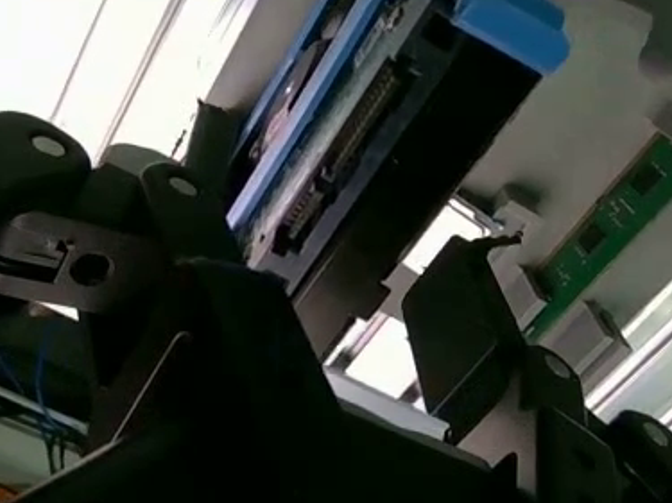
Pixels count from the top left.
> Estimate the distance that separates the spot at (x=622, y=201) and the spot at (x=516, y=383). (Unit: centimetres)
18.8 centimetres
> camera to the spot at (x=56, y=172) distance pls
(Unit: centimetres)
9.6 centimetres
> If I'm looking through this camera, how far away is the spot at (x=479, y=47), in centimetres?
11.1 centimetres
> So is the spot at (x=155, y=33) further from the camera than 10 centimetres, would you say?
yes
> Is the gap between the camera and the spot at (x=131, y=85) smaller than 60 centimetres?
yes
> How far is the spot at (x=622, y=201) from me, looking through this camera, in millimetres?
281 millimetres
